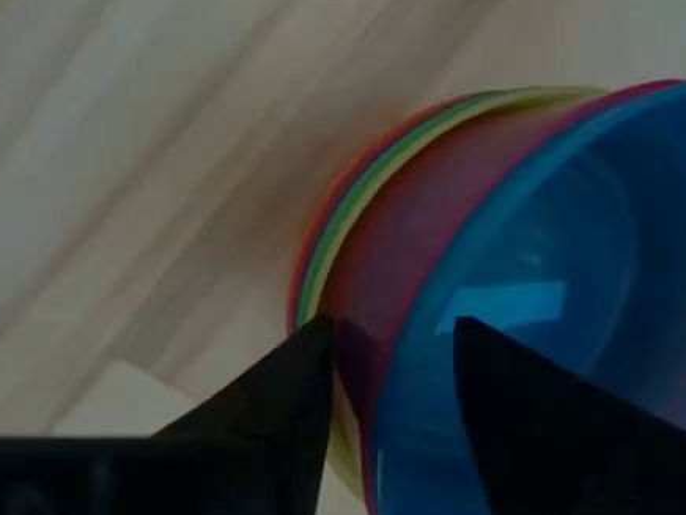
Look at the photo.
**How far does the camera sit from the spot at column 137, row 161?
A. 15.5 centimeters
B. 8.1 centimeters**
A. 15.5 centimeters

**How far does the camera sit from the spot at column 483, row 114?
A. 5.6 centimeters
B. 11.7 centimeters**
B. 11.7 centimeters

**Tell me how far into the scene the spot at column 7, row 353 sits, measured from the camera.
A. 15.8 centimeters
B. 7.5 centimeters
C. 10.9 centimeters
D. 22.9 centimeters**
A. 15.8 centimeters

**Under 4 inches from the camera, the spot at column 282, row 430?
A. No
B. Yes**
B. Yes

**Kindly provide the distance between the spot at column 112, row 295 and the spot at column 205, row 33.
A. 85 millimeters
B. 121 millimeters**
A. 85 millimeters

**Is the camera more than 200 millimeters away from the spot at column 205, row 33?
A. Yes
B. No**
B. No

